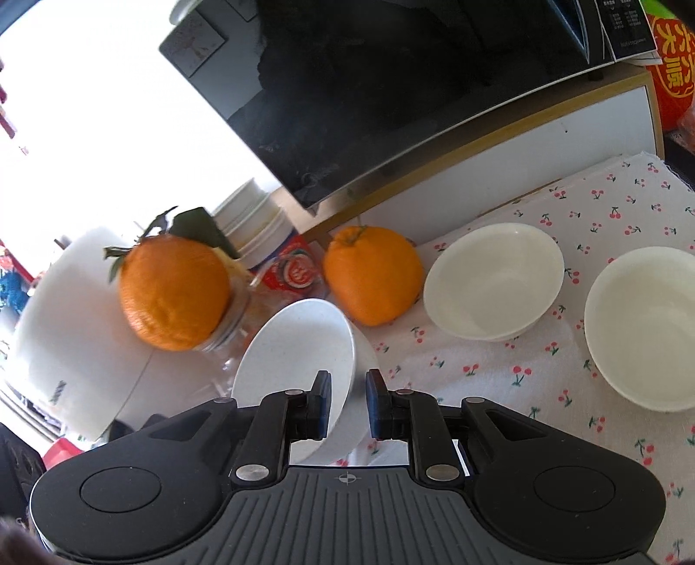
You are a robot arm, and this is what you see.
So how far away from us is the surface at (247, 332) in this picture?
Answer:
Close to 27.7 centimetres.
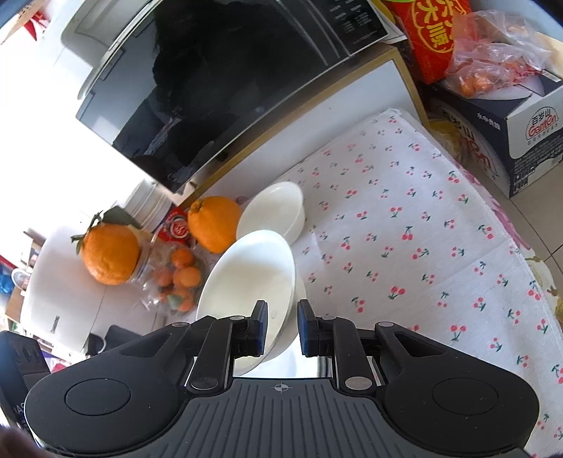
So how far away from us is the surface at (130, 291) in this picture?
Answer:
Close to 43.1 centimetres.
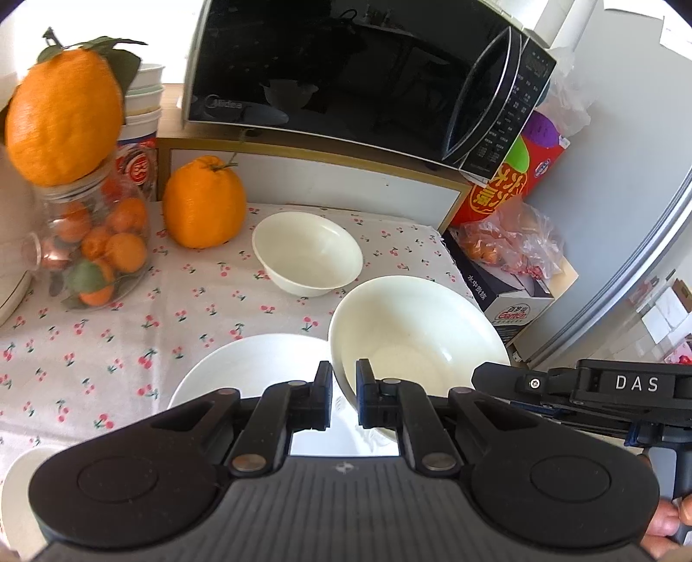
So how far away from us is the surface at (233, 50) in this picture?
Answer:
Close to 23.3 centimetres.
